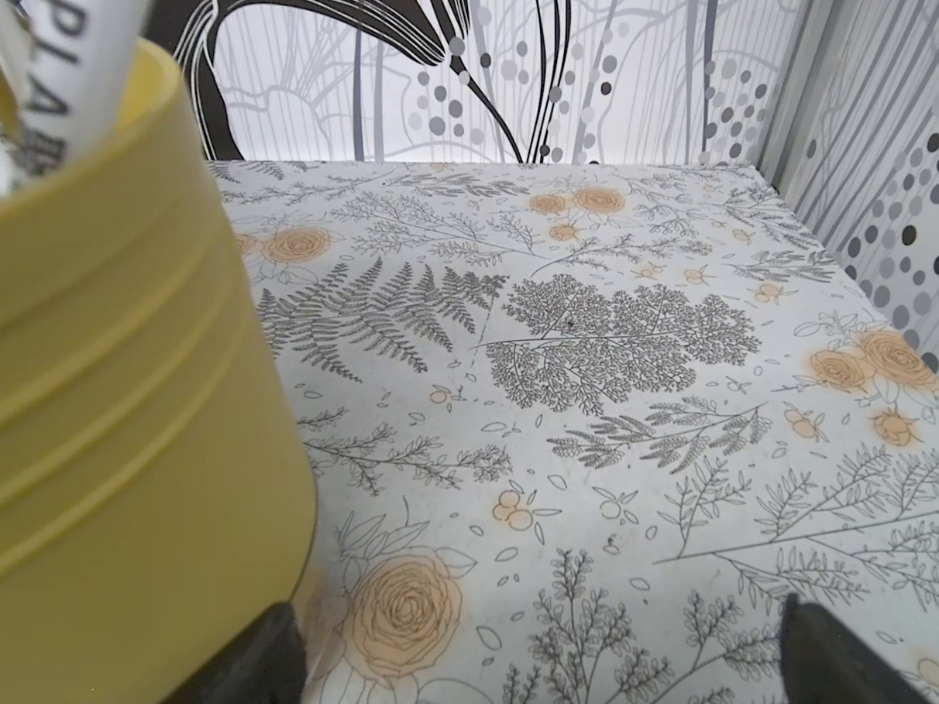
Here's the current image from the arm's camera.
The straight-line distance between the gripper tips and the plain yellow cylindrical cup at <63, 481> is 8 centimetres.
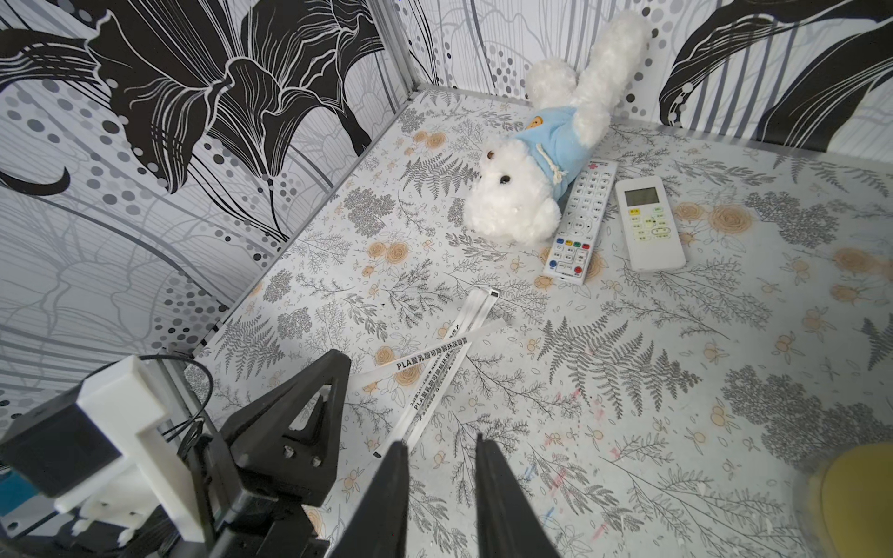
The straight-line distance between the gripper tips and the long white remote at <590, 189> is 42 centimetres.
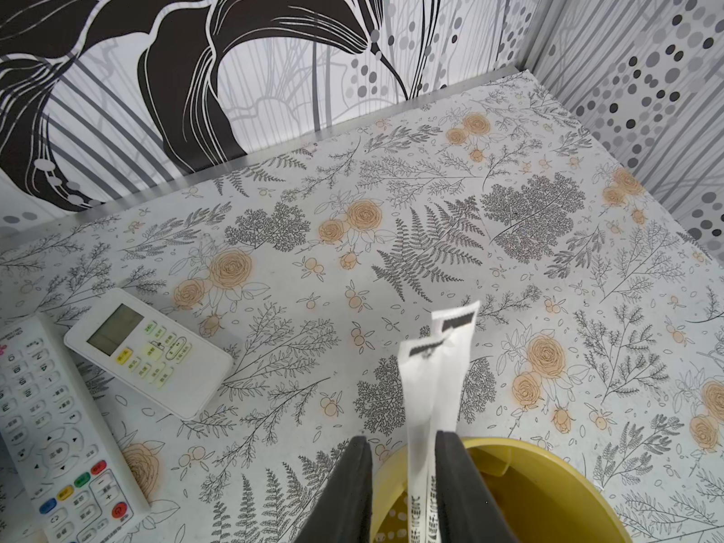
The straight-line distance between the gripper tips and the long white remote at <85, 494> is 26 centimetres.
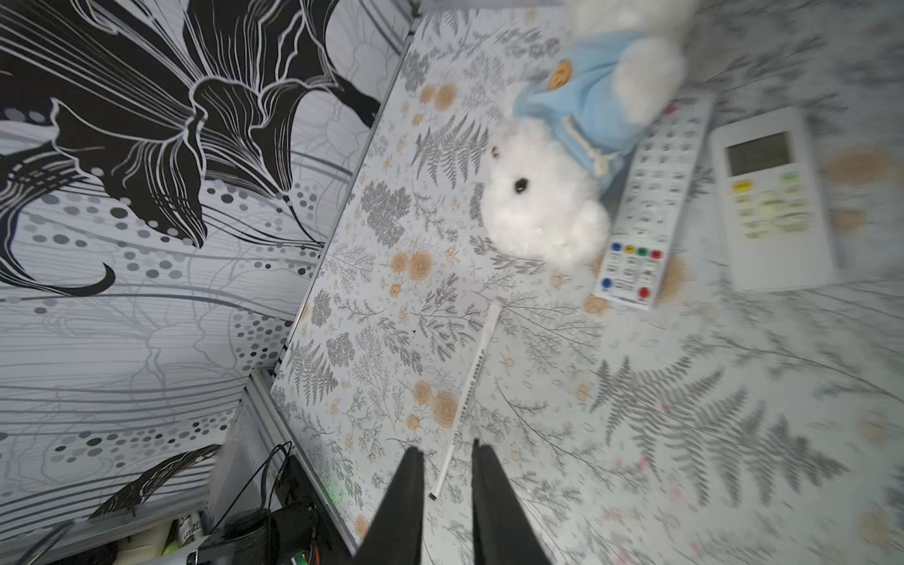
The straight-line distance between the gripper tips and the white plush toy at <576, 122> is 25 centimetres.
